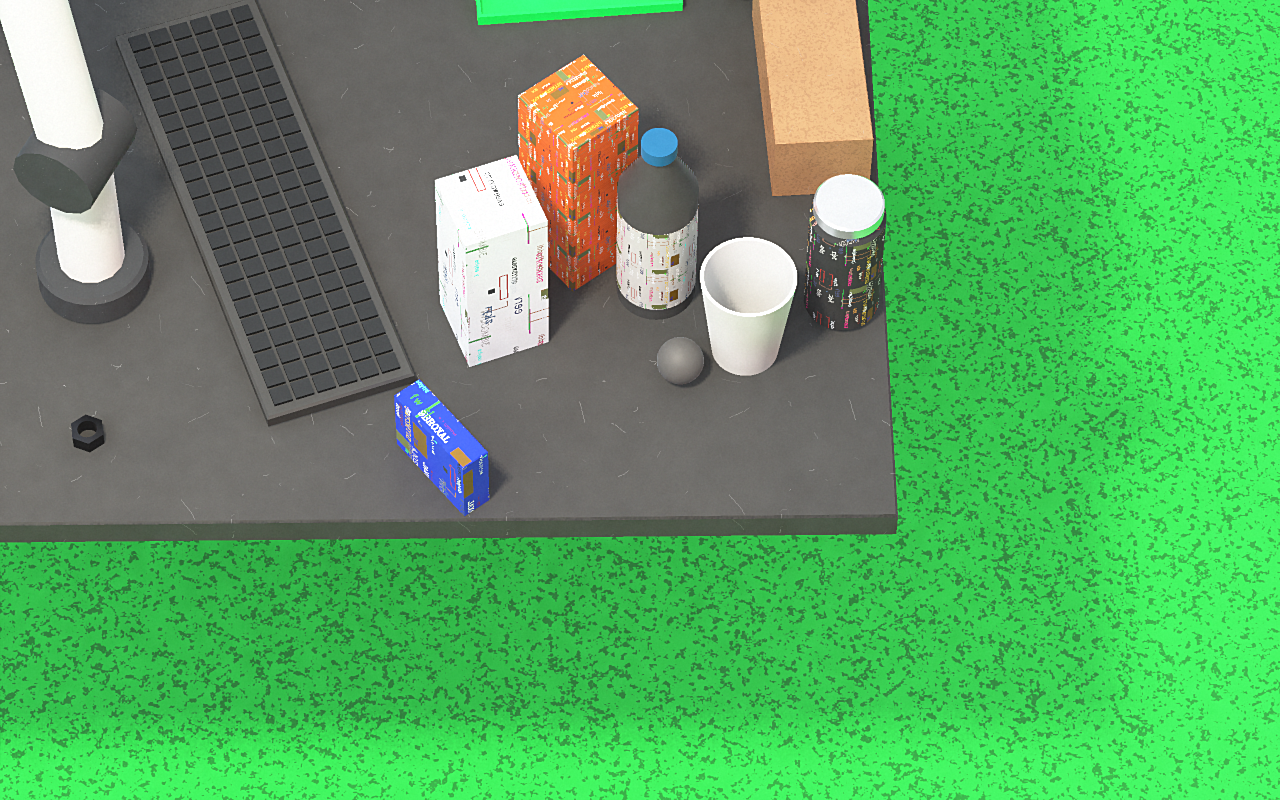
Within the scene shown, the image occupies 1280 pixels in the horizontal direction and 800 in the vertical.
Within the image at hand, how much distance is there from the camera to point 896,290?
188.33 inches

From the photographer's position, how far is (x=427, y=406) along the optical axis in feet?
12.417

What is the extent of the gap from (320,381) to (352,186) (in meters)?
0.218

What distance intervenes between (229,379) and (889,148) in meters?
1.198

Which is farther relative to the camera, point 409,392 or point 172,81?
point 172,81

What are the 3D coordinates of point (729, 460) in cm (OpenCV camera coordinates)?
(7.5, 5.0, 384.6)

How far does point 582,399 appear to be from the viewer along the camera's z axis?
3879 mm

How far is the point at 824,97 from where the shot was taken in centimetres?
396.5

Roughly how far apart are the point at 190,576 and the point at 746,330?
955mm

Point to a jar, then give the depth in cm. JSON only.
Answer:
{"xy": [845, 252], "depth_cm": 382.1}

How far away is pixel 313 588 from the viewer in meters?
4.573

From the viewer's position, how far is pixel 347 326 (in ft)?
12.798

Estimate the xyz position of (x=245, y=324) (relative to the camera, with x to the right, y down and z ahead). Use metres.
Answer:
(-0.333, -0.064, 3.897)

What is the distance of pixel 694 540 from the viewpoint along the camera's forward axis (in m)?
4.610

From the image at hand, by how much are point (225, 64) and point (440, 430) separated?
47.0 centimetres

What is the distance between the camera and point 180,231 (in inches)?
156.36

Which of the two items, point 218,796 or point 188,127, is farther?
point 218,796

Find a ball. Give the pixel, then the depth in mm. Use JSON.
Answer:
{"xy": [680, 360], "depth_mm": 3858}
